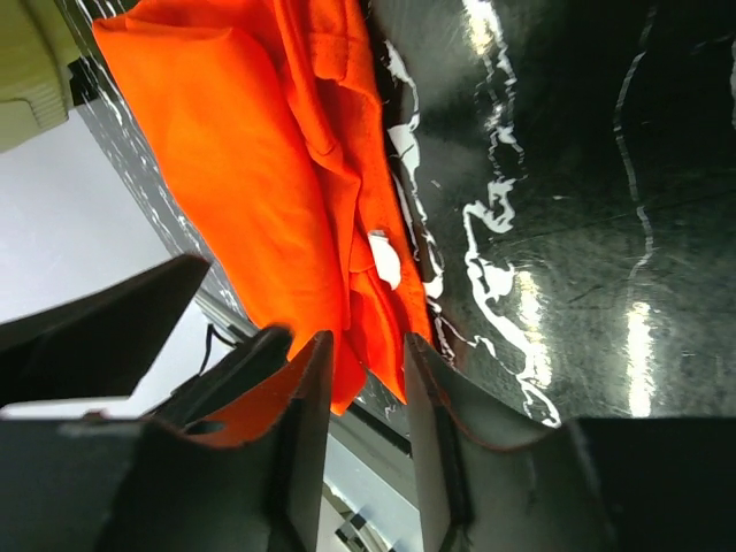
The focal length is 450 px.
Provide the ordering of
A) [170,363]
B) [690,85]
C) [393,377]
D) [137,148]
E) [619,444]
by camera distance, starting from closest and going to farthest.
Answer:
1. [619,444]
2. [690,85]
3. [393,377]
4. [137,148]
5. [170,363]

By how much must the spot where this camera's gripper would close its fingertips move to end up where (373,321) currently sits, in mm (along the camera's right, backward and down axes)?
(2, -102, 3)

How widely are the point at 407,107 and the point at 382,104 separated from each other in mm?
13

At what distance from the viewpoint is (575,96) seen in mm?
112

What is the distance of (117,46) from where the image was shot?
0.23 meters

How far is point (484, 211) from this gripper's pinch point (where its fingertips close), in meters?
0.06

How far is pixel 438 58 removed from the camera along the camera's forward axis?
0.444 feet

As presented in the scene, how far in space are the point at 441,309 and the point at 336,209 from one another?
0.07 meters

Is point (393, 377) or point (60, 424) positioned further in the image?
point (393, 377)

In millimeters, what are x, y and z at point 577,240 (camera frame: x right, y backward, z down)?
(63, -137, -12)

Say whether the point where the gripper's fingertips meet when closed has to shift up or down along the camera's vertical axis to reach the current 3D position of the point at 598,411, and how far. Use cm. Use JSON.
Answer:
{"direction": "down", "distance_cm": 3.2}

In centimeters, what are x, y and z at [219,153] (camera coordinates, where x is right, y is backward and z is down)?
(-7.4, -21.5, -6.1)

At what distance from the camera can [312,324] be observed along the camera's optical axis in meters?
0.25

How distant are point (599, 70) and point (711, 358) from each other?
86 millimetres

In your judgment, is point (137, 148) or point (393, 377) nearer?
point (393, 377)

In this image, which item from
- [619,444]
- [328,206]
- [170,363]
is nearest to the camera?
[619,444]

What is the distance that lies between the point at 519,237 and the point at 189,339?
87.3 centimetres

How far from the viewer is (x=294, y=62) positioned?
154mm

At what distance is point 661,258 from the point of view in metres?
0.12

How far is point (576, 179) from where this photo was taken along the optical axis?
0.12 meters

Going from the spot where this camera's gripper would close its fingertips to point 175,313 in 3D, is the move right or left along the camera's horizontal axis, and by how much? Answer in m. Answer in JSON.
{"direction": "left", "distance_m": 0.087}

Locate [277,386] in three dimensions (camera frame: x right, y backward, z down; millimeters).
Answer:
(-20, -96, 23)

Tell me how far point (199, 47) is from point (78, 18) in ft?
1.03

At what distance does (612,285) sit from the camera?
0.448ft

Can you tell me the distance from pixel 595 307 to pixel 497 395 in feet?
0.31

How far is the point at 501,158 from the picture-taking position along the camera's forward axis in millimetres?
140

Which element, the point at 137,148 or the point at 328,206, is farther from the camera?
the point at 137,148
